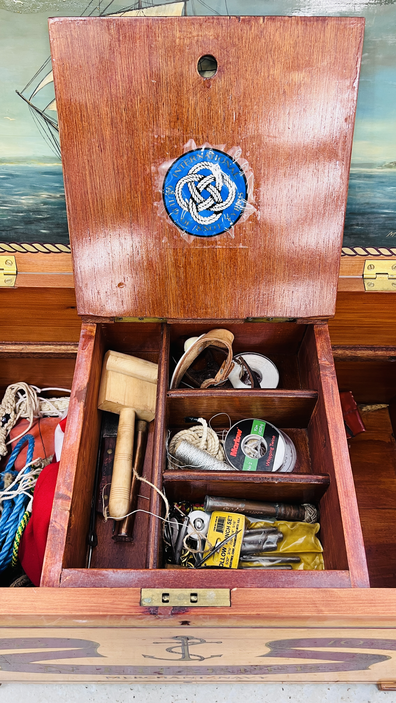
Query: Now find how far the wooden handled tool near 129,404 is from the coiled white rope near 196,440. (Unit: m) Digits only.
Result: 0.113
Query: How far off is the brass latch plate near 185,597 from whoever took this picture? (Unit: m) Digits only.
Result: 0.617
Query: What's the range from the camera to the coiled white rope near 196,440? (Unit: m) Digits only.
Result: 0.847
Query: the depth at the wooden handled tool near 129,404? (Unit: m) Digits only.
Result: 0.872
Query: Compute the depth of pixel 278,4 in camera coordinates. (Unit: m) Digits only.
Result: 0.768
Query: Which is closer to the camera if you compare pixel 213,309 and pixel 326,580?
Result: pixel 326,580
